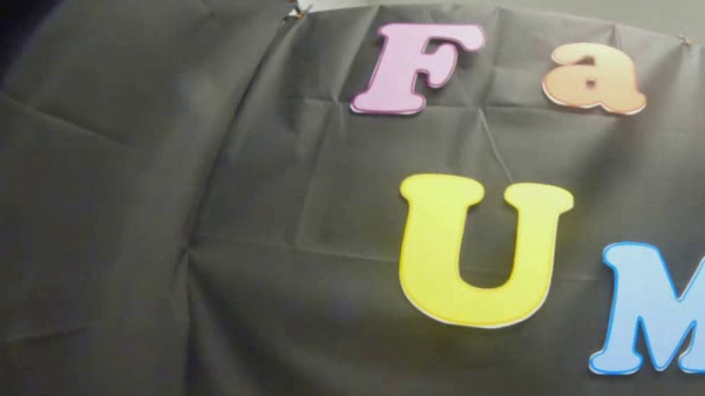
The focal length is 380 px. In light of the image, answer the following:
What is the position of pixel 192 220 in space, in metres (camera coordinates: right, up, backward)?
(-0.398, -0.041, -0.858)

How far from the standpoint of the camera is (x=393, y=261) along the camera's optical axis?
768 mm

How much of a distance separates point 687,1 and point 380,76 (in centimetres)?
171.5

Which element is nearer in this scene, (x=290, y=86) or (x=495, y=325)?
(x=495, y=325)

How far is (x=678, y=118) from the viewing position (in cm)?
65.2

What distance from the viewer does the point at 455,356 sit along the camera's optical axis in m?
0.656

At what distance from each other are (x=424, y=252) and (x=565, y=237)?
30.0cm

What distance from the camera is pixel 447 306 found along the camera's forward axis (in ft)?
2.271

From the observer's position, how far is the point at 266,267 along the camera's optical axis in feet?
2.728

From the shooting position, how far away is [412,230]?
0.774m

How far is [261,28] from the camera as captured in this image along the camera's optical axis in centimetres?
103.1

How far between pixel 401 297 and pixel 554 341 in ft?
1.078

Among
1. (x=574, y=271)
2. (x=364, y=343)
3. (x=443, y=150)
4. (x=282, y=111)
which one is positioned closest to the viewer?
(x=574, y=271)

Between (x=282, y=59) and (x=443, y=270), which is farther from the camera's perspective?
(x=282, y=59)

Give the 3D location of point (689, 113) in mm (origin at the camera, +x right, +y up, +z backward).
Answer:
(795, 302, -645)

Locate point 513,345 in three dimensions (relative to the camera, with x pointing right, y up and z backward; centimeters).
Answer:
(29.9, -32.7, -62.7)

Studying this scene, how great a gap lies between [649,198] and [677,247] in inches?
5.67

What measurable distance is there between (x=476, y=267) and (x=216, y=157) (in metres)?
0.718

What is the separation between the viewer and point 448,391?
25.08 inches

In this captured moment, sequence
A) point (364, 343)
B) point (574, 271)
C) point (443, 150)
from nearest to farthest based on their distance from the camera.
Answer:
point (574, 271)
point (364, 343)
point (443, 150)

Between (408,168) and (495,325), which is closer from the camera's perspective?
(495,325)

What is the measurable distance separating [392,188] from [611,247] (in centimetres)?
49.7

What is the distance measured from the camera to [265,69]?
1.048 metres
